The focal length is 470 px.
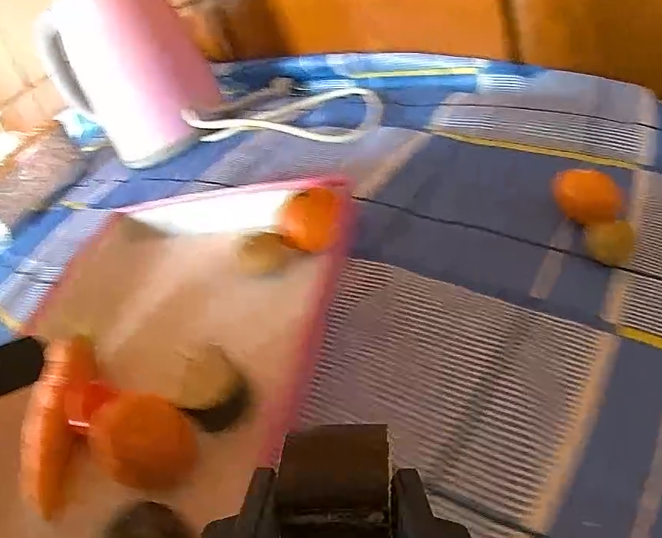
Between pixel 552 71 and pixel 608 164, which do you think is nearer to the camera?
pixel 608 164

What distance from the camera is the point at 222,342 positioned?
9.32 inches

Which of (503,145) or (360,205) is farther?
(503,145)

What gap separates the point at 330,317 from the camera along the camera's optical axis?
0.770 feet

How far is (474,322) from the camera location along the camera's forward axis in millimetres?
212

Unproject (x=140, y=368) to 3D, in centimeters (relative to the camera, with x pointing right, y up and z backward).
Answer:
(-10.3, -5.1, -23.7)

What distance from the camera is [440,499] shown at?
0.148 m

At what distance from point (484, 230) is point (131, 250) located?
252 millimetres

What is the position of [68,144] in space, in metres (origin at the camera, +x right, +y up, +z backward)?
(-0.365, 0.191, -0.580)

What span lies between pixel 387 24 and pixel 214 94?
0.210 metres

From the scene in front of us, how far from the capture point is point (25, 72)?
95.1cm

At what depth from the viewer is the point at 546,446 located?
6.06 inches

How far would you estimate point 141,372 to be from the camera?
23.5 cm

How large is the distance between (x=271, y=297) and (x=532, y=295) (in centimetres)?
13.6

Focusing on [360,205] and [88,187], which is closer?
[360,205]

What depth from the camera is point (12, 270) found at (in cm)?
44.0

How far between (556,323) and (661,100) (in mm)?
324
